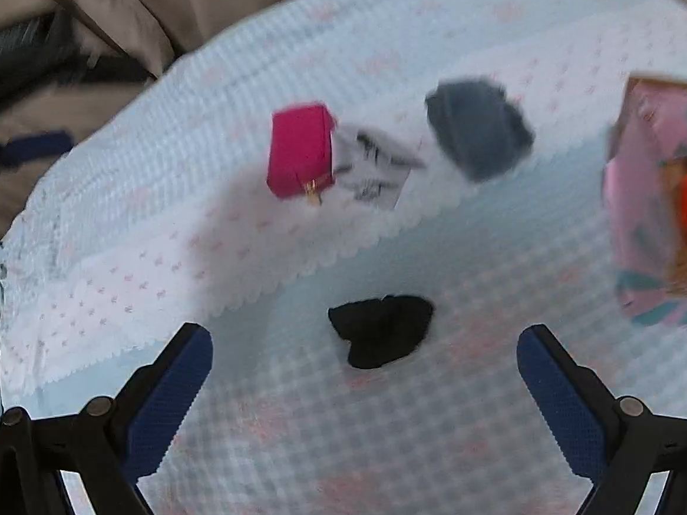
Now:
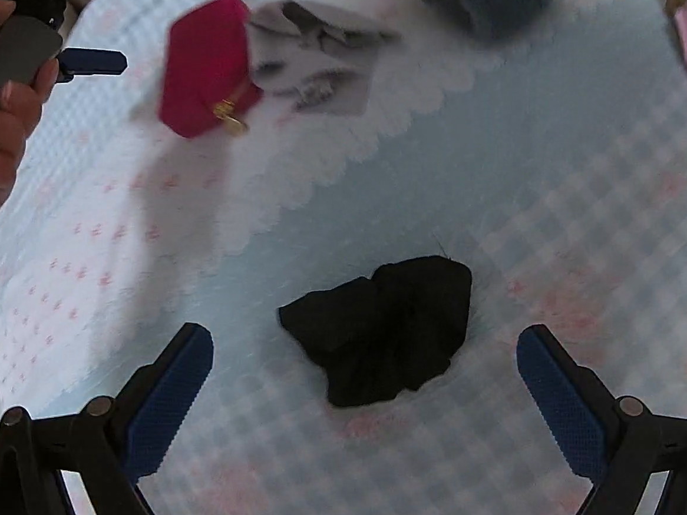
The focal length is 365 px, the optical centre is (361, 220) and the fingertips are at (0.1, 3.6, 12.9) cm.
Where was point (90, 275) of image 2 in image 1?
[184, 270]
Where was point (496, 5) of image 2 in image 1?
[479, 160]
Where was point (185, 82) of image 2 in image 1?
[286, 160]
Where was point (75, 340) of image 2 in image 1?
[157, 312]
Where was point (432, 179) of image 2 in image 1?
[424, 255]
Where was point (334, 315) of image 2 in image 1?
[360, 315]
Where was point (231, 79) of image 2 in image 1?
[318, 167]
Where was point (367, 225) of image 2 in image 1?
[385, 272]
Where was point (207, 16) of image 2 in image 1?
[304, 116]
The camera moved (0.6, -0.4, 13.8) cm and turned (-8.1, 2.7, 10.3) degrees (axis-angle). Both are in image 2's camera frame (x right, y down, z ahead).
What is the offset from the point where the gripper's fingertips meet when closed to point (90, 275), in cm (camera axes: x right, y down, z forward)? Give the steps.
In image 1: (184, 270)
Lens distortion: too large to triangulate
Depth: about 21.9 cm
Right of the camera: about -20.7 cm
Down from the camera: about 4.1 cm
Offset = (right, down, depth) - fingertips = (-20.7, 4.1, 21.9) - (0.1, 3.6, 12.9) = (-20.8, 0.5, 9.0) cm
Between the fingers? no
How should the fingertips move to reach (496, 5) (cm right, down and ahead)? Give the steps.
In image 1: (479, 160)
Lens distortion: too large to triangulate
Depth: about 14.3 cm
Right of the camera: about 6.5 cm
Down from the camera: about -10.3 cm
Offset = (right, down, depth) - fingertips = (6.5, -10.3, 14.3) - (0.1, 3.6, 12.9) = (6.4, -13.9, 1.4) cm
Between the fingers? no
